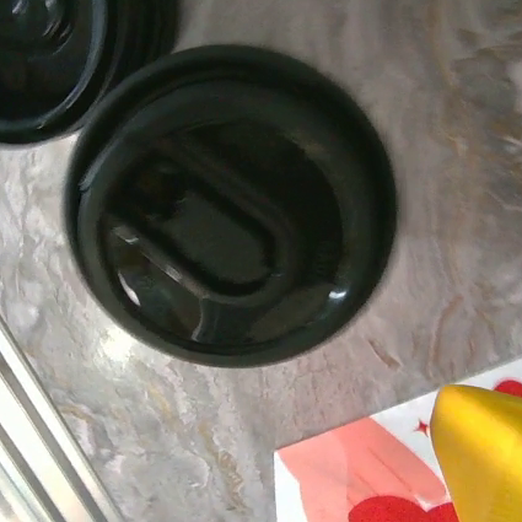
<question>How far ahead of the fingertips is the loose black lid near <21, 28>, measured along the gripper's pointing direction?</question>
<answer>Looking down the gripper's axis, the fingertips are behind the loose black lid near <21, 28> by 10.8 centimetres.</answer>
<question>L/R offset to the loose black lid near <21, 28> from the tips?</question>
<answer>The left/right gap between the gripper fingers and the loose black lid near <21, 28> measures 6.2 centimetres to the left.</answer>
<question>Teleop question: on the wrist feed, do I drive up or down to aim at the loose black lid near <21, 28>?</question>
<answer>Judging by the wrist camera, the tool tip reaches alignment with the loose black lid near <21, 28> by moving up.</answer>
